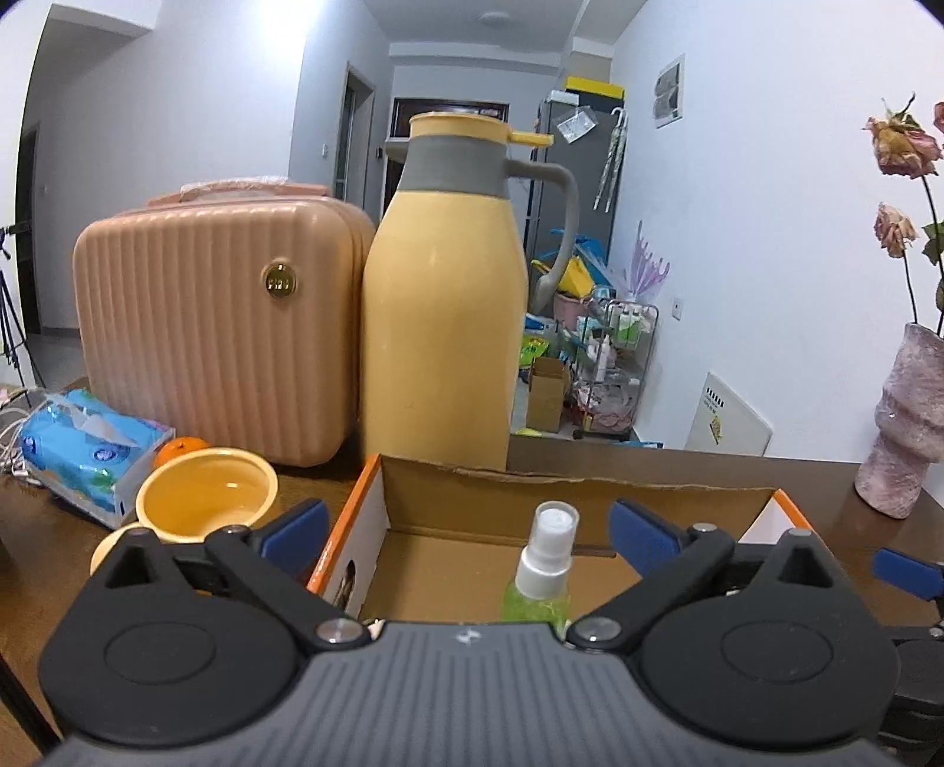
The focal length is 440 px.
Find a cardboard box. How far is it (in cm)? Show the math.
Pixel: (548, 374)
Edges: (529, 391), (564, 397)
Size in the image = sqrt((564 - 529)^2 + (397 - 391)^2) = 36 px
True size: about 17.2 cm
Depth = focal length * true size / size in the image = 440 * 17.2 / 36 = 210.2 cm
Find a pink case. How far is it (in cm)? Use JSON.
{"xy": [188, 342], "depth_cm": 32.0}
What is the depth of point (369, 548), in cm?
27.5
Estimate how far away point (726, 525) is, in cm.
31.3
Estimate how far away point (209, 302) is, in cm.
30.7
